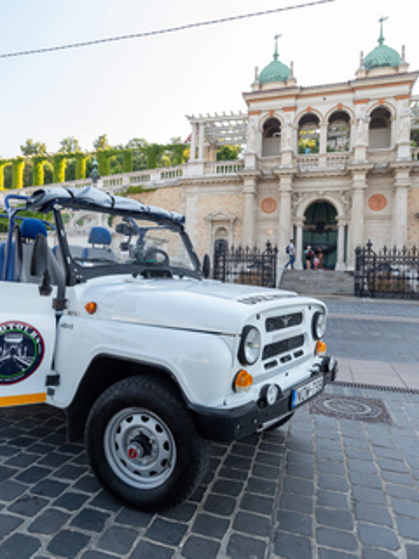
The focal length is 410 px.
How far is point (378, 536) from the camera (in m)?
2.48
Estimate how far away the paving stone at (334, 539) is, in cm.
245.3
